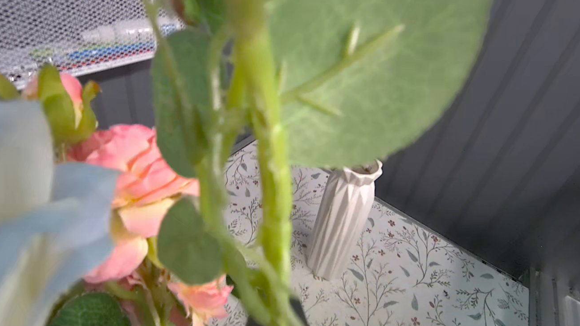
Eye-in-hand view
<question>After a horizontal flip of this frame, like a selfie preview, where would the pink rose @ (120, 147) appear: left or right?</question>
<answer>right</answer>
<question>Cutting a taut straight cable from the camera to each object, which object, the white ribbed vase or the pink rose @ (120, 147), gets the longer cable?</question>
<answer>the white ribbed vase</answer>
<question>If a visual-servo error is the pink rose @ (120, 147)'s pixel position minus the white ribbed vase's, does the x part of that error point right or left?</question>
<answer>left</answer>
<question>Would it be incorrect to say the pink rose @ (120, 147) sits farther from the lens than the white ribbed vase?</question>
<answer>yes</answer>
